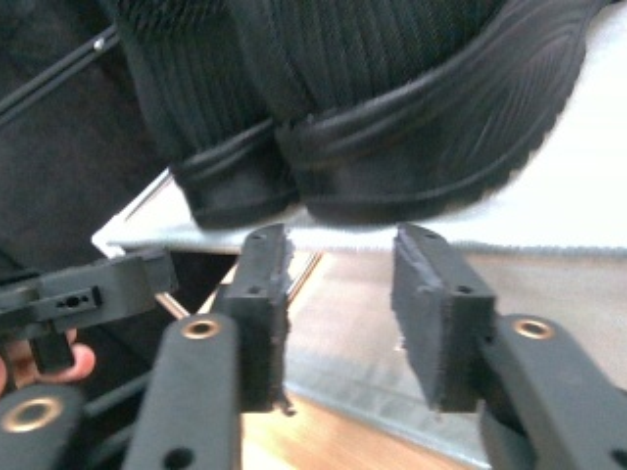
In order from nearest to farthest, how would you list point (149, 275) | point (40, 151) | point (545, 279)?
point (149, 275) < point (545, 279) < point (40, 151)

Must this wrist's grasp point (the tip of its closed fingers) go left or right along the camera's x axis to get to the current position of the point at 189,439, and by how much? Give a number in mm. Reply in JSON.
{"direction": "left", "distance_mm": 21}

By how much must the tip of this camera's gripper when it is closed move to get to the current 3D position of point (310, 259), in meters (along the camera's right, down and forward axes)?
(-0.010, 0.023, 0.399)

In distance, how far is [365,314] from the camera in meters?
0.400

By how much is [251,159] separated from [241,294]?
0.114 meters

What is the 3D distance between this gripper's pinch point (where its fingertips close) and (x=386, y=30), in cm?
7.0

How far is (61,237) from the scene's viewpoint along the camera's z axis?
1107 millimetres

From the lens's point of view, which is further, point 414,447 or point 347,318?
point 347,318

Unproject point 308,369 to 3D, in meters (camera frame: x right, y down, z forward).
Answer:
(-0.005, 0.123, 0.391)

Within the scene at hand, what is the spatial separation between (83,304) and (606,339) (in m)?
0.291

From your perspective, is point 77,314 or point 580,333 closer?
point 77,314

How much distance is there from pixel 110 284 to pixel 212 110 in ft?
0.276

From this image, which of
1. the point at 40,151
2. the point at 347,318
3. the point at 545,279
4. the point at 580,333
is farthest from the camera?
the point at 40,151

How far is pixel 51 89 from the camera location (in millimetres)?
1027

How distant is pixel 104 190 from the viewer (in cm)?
116.6

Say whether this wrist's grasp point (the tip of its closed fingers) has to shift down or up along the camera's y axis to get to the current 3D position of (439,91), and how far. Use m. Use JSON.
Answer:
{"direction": "up", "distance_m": 0.049}

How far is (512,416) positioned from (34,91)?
1.230m

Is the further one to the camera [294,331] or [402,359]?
[294,331]

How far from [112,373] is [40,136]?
26.27 inches

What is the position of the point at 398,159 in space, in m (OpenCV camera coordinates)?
(0.028, -0.024, 0.139)

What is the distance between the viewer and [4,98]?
968mm

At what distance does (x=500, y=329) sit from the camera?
7.3cm

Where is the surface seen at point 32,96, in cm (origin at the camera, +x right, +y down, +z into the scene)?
(-67.4, -33.1, 99.9)

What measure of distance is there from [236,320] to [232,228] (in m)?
0.129

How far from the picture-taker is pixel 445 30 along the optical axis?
12.4cm

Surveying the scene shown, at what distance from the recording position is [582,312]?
0.284 m

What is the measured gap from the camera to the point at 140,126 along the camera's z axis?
47.93 inches
